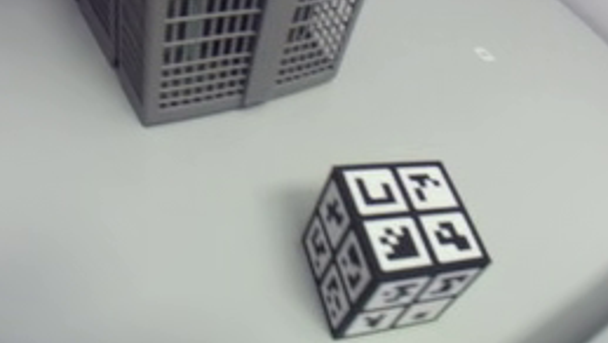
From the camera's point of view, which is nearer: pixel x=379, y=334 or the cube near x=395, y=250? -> the cube near x=395, y=250
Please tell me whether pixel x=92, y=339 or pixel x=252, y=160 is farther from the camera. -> pixel x=252, y=160
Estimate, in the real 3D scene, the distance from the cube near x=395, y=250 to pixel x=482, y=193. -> approximately 150 mm
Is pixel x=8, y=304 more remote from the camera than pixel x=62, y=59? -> no
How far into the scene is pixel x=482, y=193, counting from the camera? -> approximately 342 mm
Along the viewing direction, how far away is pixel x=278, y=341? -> approximately 241 mm
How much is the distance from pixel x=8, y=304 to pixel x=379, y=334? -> approximately 182 mm
